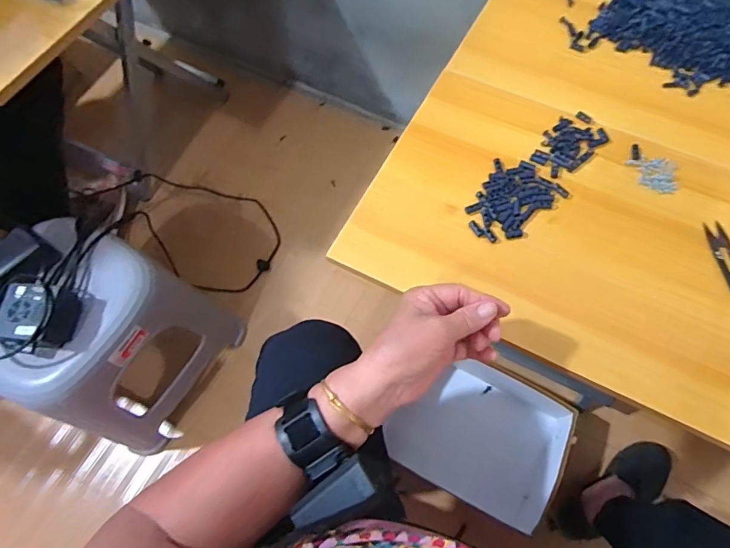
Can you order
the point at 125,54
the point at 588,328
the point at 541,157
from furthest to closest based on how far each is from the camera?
the point at 125,54
the point at 541,157
the point at 588,328

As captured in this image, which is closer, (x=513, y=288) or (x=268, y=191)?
(x=513, y=288)

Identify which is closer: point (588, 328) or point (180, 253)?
point (588, 328)

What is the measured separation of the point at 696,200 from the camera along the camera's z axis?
0.453 m

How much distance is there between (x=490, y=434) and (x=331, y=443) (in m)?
0.585

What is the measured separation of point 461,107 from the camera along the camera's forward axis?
0.518m

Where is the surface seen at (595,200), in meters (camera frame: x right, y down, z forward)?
(0.243, -0.077, 0.467)

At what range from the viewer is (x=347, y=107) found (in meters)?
1.112

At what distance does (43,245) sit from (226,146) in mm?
594

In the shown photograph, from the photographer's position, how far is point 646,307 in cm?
43.0

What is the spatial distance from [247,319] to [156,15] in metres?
0.868

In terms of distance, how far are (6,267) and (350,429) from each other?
56.0 centimetres

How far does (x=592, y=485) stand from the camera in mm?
716

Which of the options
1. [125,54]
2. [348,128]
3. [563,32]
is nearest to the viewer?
[563,32]

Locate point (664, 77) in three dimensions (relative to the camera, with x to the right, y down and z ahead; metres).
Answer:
(0.355, -0.232, 0.520)

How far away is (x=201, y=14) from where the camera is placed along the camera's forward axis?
1263 millimetres

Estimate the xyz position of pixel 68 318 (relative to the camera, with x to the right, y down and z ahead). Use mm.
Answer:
(-386, 58, 623)

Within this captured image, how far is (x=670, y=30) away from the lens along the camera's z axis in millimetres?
536

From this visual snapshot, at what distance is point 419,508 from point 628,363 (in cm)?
49.0

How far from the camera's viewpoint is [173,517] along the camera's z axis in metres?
0.314

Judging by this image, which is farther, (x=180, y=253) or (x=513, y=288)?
(x=180, y=253)

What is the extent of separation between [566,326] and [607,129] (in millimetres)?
230

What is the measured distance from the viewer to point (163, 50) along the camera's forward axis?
1.284 metres
